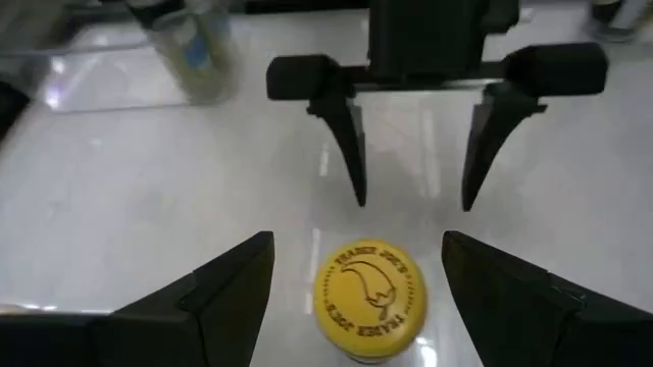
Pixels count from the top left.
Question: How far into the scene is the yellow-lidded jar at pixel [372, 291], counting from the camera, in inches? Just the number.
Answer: 5.2

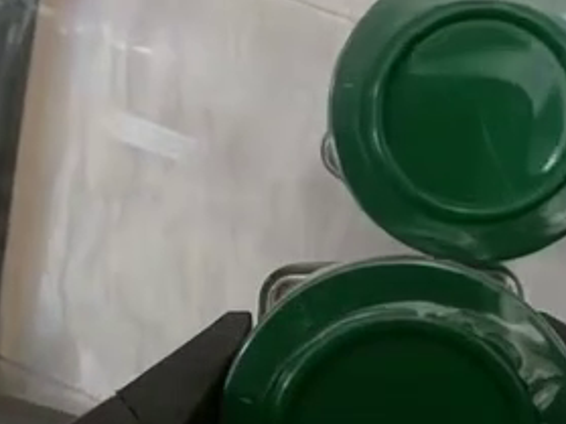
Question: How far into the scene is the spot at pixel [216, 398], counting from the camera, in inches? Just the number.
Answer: 3.2

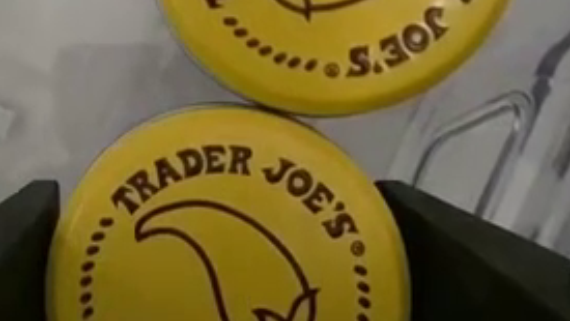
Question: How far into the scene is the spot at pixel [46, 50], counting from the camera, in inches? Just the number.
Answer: 7.6

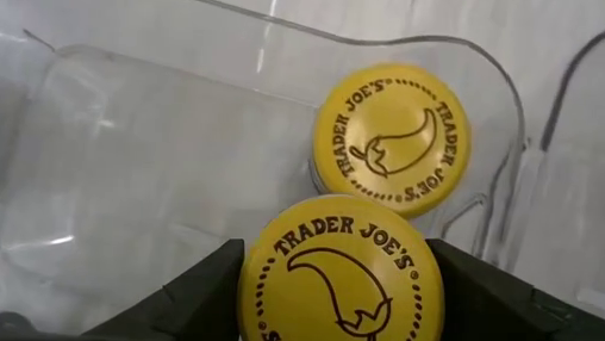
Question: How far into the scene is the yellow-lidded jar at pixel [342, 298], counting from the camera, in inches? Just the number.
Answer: 3.3

